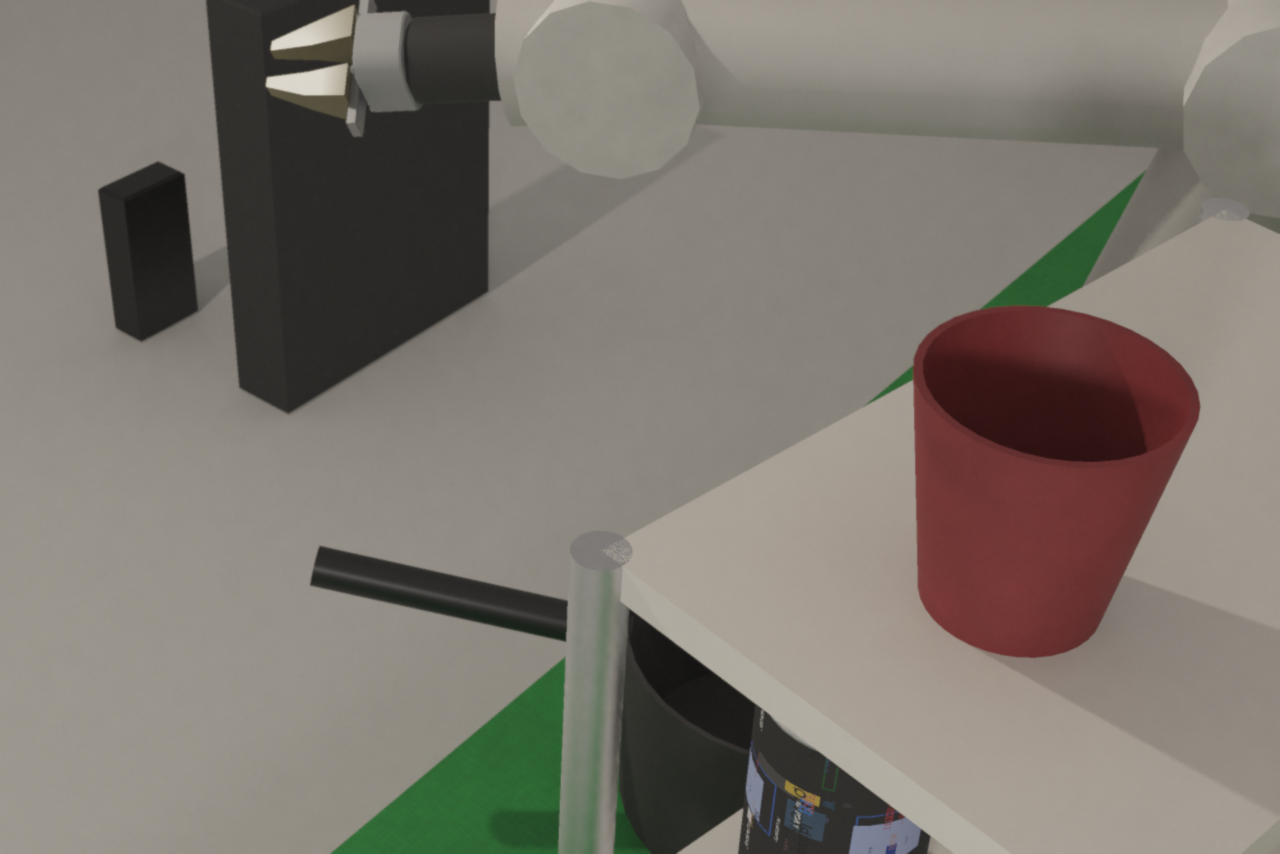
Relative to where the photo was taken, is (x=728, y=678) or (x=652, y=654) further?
(x=652, y=654)

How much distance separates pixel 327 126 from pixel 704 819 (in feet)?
4.694

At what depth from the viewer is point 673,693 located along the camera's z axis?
1.151m

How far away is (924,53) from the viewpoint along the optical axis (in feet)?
3.308

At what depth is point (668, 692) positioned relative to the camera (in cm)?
115.1

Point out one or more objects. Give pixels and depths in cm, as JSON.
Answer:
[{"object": "cup", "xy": [1027, 516], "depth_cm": 57.3}]

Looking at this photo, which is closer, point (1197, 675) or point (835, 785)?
point (1197, 675)

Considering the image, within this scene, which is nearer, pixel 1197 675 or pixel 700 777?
pixel 1197 675

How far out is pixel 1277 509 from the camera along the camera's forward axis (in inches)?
27.08

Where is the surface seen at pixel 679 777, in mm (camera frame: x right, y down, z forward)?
(20, 181, 998)

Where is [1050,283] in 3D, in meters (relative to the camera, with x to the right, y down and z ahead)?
(0.332, -0.116, 1.564)

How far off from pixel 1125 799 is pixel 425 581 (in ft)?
1.715

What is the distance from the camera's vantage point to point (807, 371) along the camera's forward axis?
8.376ft

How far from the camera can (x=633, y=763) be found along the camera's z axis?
1.041 meters

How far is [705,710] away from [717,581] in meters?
0.514

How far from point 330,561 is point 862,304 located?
5.769 ft

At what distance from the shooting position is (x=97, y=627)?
2084 millimetres

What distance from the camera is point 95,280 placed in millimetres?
2644
